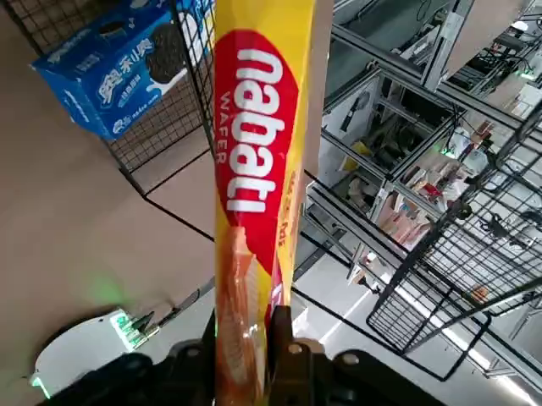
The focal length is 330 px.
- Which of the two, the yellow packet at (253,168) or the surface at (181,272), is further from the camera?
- The surface at (181,272) is the more distant one.
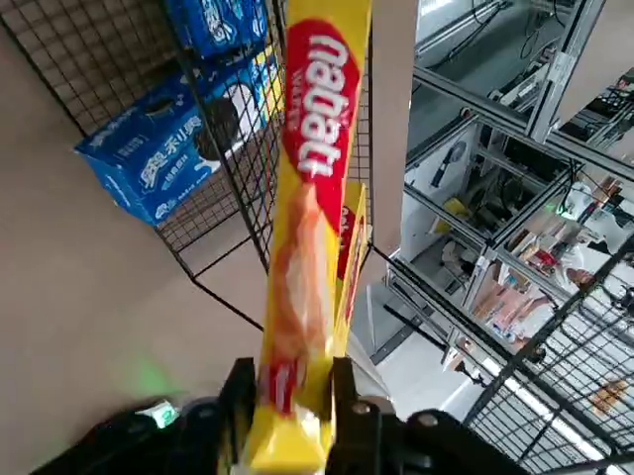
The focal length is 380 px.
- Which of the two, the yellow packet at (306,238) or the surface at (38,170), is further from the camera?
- The surface at (38,170) is the more distant one.
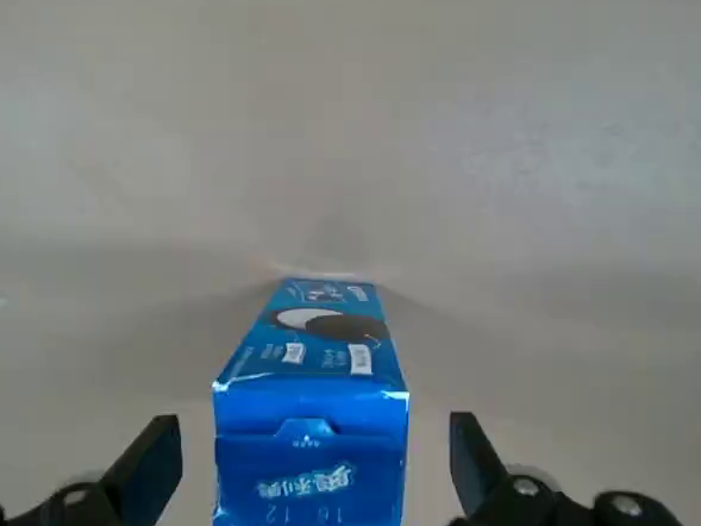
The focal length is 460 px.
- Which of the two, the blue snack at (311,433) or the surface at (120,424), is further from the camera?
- The surface at (120,424) is the more distant one.
